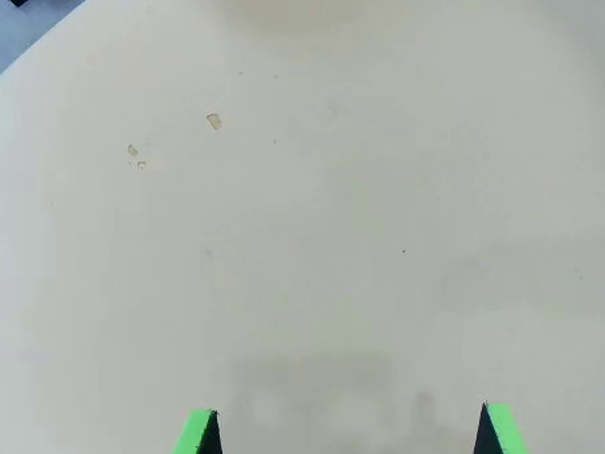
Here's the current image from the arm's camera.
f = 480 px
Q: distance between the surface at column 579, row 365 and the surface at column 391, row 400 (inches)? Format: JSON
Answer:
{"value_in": 4.0}
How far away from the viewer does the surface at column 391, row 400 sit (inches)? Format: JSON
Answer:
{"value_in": 9.0}
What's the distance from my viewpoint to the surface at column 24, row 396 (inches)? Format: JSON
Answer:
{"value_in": 10.6}
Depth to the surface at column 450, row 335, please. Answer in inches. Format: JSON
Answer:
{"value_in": 9.0}
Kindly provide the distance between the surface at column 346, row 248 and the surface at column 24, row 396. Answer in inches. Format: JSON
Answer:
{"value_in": 9.2}
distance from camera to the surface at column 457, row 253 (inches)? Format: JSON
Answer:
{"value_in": 9.4}
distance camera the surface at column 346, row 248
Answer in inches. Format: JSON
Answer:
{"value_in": 9.9}
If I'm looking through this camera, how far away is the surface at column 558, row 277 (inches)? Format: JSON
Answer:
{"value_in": 8.8}
